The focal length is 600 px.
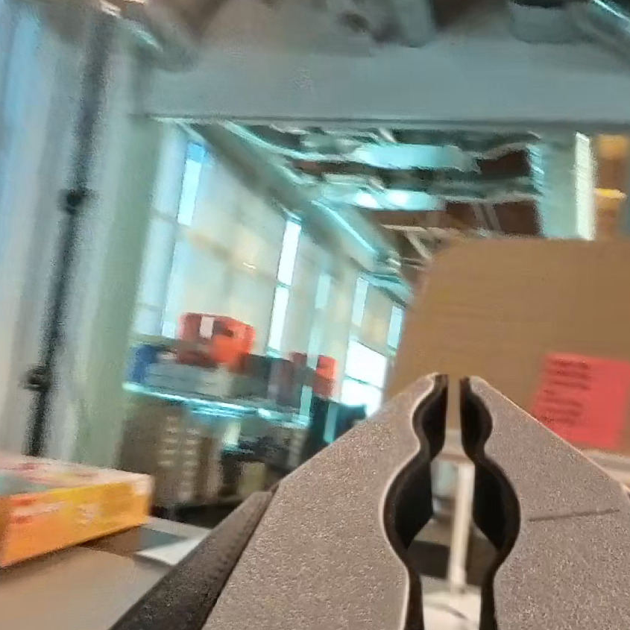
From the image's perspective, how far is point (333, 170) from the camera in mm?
5021

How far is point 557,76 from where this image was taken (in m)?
2.98

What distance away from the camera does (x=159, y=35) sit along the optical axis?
148.17 inches

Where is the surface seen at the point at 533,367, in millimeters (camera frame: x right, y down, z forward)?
(200, 48, 506)

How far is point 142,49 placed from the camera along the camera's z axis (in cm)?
409.2

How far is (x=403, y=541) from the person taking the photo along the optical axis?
9.8 centimetres

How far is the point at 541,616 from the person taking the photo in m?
0.06

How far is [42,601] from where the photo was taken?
0.47 metres

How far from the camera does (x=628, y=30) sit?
264.9 centimetres

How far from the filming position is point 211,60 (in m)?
3.91

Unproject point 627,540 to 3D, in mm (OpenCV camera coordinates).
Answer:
(45, 32, 74)
